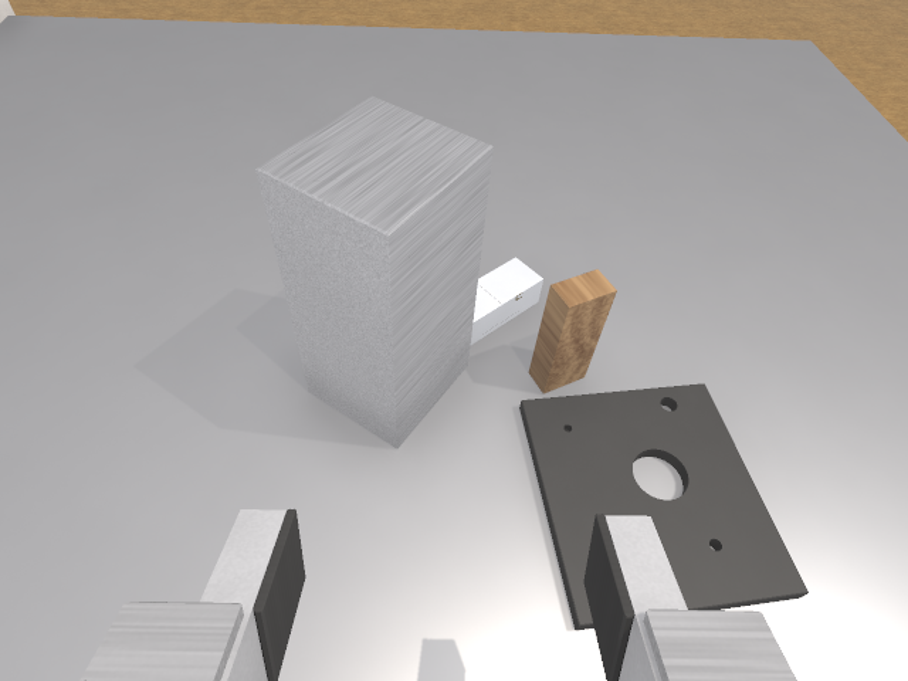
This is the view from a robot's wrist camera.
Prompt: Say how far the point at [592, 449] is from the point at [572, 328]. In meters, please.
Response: 0.067 m

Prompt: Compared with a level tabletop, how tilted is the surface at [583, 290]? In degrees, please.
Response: 0 deg

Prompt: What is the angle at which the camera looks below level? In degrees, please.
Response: 50 deg

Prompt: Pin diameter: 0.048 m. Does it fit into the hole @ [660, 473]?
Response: No

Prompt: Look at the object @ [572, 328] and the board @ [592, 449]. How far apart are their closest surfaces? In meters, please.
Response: 0.008 m

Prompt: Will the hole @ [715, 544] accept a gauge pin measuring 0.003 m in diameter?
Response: Yes

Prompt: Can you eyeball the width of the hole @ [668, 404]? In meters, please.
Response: 0.010 m

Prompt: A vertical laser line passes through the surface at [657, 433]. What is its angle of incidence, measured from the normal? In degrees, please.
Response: 0 deg

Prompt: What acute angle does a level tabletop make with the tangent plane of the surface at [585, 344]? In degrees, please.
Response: 90 deg

